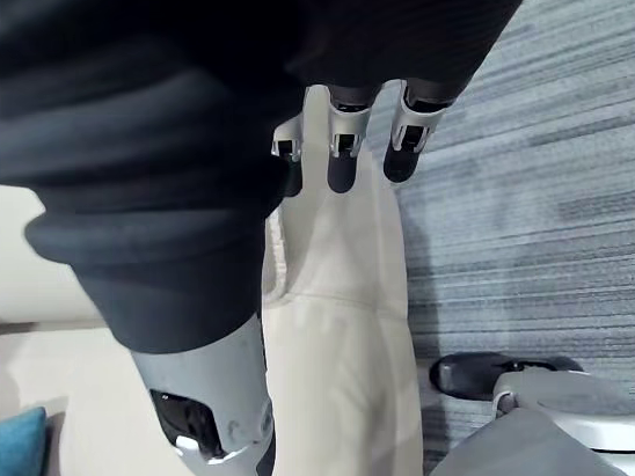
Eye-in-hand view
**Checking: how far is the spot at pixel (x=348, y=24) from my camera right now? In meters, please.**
0.065 meters, roughly.

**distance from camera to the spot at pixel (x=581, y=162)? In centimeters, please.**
I'd say 61.6 centimeters.

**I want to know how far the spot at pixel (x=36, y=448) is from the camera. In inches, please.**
It's 18.1 inches away.

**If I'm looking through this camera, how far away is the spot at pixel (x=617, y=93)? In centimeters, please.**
Depth: 62.4 centimeters.

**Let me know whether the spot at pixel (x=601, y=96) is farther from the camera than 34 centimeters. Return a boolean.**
True

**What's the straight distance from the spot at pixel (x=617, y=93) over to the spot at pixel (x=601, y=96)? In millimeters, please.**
Roughly 21 millimeters.

